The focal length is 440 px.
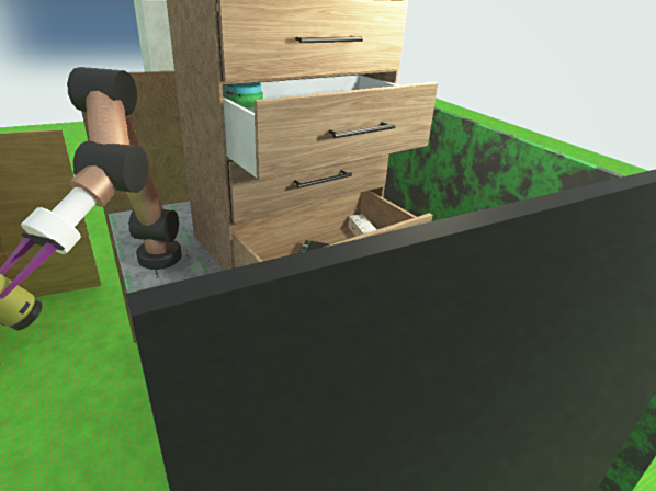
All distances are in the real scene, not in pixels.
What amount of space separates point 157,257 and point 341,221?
0.552 meters

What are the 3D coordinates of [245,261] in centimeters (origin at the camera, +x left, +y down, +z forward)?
(20.0, 3.8, 107.3)

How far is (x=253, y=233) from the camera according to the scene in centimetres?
122.0

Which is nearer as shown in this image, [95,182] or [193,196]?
[95,182]

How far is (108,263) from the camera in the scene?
2.654 m

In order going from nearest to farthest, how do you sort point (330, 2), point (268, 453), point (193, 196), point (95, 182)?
point (268, 453) < point (95, 182) < point (330, 2) < point (193, 196)

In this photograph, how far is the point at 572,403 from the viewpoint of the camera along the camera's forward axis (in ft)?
1.952

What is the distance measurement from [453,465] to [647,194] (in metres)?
0.343

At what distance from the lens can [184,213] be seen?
1463mm

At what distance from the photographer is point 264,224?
122.6 centimetres

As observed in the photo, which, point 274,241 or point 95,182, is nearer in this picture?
point 95,182

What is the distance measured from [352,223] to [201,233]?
453 millimetres

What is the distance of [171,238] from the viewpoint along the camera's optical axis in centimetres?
117.3

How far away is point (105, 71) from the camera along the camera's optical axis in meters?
0.861

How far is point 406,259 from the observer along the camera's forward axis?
0.958ft

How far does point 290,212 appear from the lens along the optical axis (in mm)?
1259

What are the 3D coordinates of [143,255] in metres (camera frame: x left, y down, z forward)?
(0.486, 0.027, 1.170)

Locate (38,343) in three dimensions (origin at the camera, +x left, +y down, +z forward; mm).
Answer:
(1341, 455, 2071)

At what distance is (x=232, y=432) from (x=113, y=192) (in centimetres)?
64.5

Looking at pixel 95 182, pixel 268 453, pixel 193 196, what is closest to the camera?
pixel 268 453

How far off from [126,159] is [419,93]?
2.141 ft

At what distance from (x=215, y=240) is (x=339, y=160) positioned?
0.421 m

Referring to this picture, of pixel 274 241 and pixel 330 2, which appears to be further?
pixel 274 241
